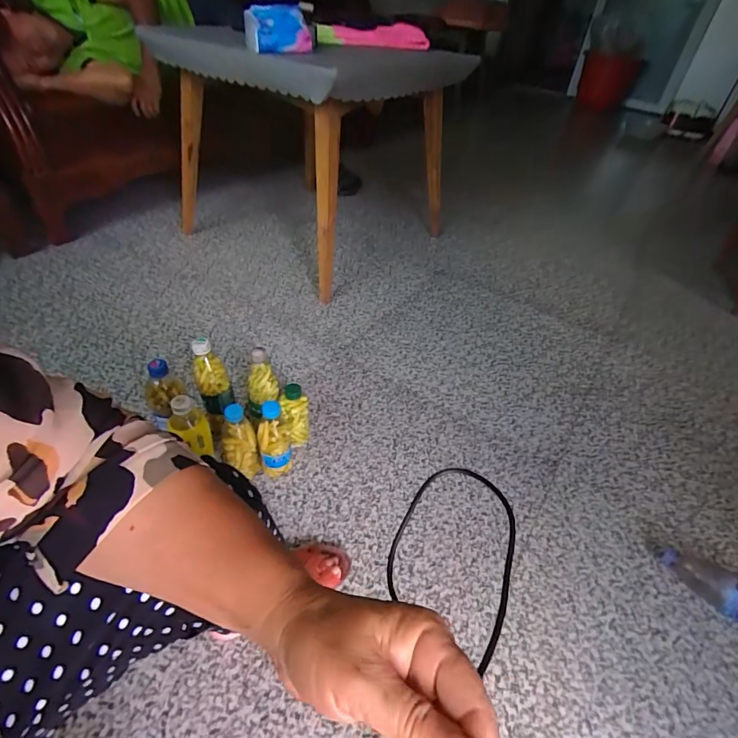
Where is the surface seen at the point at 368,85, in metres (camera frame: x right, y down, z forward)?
(-0.001, -0.627, 0.959)

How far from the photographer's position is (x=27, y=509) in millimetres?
252

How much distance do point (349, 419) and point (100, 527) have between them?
2.419ft

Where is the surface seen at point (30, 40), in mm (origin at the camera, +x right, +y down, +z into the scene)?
(-1005, -978, 1291)

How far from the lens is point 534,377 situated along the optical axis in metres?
1.144

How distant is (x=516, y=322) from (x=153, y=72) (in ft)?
4.796

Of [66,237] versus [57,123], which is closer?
[57,123]

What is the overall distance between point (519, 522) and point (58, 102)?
5.699ft

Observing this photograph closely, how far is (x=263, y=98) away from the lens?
1.257m

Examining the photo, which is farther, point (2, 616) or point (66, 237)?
point (66, 237)

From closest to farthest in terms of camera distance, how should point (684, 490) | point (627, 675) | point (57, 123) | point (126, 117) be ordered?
point (627, 675), point (684, 490), point (57, 123), point (126, 117)

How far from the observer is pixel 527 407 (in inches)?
41.89

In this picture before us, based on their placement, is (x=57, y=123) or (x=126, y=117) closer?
(x=57, y=123)

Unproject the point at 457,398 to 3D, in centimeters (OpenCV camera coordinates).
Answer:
(21.8, 7.3, 107.1)

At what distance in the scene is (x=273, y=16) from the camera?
1033mm

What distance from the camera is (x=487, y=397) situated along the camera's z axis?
1.081 m

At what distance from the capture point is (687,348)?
1.320 metres

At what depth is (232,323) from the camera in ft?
3.998

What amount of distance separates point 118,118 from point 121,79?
0.123m

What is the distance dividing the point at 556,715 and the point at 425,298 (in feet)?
3.446

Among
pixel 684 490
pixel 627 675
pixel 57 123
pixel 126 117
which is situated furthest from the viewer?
pixel 126 117

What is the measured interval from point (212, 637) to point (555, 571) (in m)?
0.581

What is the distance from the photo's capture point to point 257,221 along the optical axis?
5.808 feet
